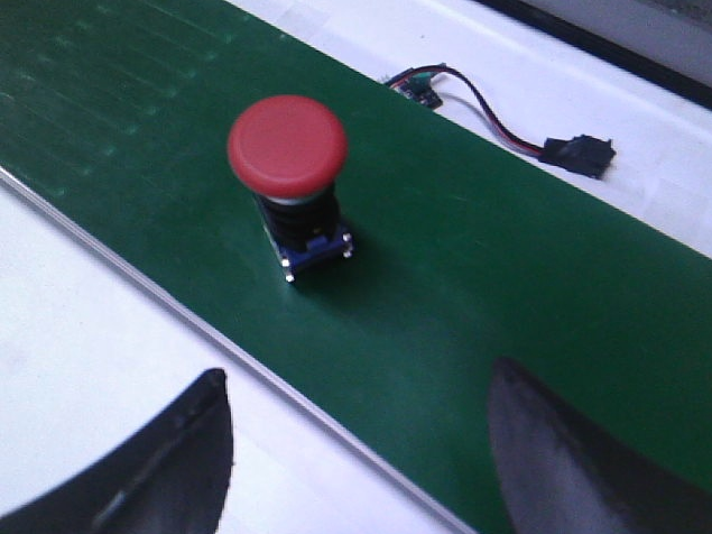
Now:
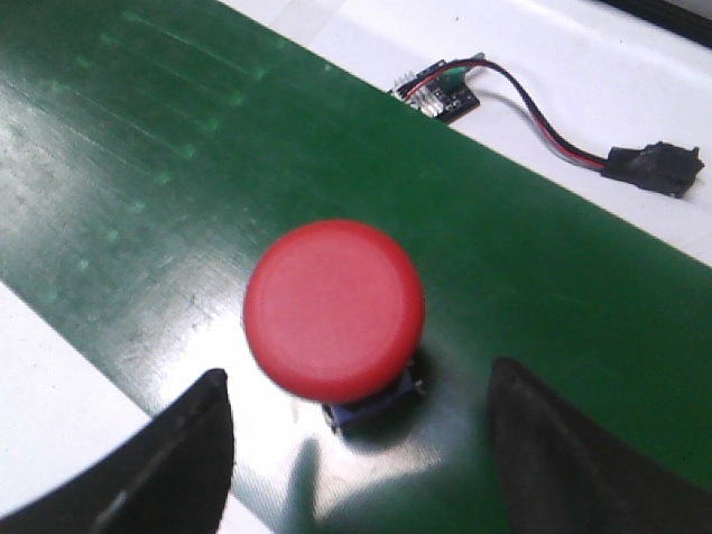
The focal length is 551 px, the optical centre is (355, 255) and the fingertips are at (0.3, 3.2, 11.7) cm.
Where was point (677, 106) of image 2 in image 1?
[597, 110]
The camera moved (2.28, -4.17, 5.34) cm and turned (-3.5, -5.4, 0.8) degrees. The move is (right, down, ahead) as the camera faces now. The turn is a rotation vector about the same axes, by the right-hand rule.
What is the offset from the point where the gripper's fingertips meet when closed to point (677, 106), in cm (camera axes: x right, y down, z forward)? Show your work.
In image 1: (597, 110)
Lens distortion: small
Without the rotation = (597, 110) rotated by (3.5, 5.4, -0.8) degrees = (665, 61)
Shift in y = 61 - 106 = -45 px
Pixels from centre = 61 - 255 = -194 px
Depth = (focal length × move down - pixels from centre × move ahead) / shift = (551 × (-4.17) - (-194) × 5.34) / (-45) = (-2297.67 - (-1035.96)) / (-45) = -1261.71 / (-45) = 28.0 cm
Right of the camera ≈ 16.2 cm
Down from the camera ≈ -7.5 cm
Offset = (right, down, depth) - fingertips = (16.2, -7.5, 28.0) - (0.3, 3.2, 11.7) = (15.9, -10.7, 16.3) cm
Would the fingertips close on that exact spot? no
